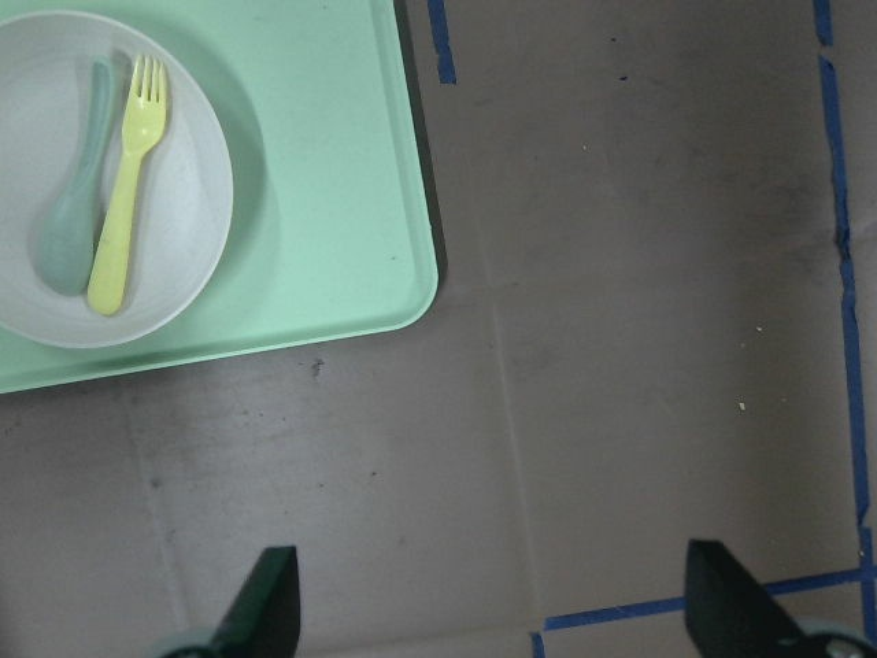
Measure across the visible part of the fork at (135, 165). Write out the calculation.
Actual size ≈ 16.3 cm
Edge pixels: (104, 314), (157, 61)
Size in pixels = √((157 − 104)² + (314 − 61)²) = 258 px
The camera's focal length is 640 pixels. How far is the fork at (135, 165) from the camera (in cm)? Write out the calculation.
Distance = focal length × actual size / size in pixels = 640 × 16.3 / 258 = 40.4 cm
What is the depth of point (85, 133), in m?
0.40
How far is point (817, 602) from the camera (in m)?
0.45
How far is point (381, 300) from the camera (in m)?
0.42
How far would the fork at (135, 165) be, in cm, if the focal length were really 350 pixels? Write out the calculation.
Distance = focal length × actual size / size in pixels = 350 × 16.3 / 258 = 22.1 cm
